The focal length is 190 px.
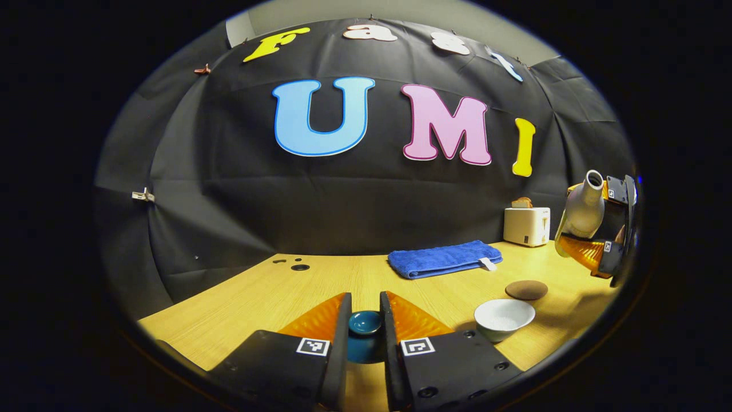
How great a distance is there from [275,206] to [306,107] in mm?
381

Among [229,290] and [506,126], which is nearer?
[229,290]

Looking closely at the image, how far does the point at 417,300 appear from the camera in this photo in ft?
0.986

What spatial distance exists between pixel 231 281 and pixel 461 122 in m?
0.893

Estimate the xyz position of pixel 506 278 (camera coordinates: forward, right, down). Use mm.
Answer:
(309, 336, 186)

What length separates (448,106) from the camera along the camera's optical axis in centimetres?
50.7

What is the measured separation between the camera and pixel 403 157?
0.552m

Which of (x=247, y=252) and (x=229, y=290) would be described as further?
(x=247, y=252)

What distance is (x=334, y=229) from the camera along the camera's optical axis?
600 mm

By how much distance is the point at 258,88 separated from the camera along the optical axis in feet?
1.419

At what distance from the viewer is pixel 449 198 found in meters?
0.602

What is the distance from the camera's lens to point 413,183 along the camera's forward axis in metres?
0.578

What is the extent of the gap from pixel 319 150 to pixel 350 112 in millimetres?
169

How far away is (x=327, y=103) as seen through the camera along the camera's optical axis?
480 mm

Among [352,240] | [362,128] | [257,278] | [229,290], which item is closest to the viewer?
[229,290]

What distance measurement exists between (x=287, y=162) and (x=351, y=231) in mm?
331

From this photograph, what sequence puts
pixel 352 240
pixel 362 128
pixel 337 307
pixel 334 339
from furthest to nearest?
pixel 352 240 > pixel 362 128 > pixel 337 307 > pixel 334 339

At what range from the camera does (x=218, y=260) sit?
0.520 meters

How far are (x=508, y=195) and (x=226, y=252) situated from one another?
1179 mm

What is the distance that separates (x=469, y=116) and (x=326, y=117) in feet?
1.678

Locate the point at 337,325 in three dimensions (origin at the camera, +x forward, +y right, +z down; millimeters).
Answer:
(88, -17, 78)

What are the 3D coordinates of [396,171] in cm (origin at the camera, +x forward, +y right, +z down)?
(56.4, 10.0, -13.7)

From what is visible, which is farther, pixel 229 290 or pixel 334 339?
pixel 229 290
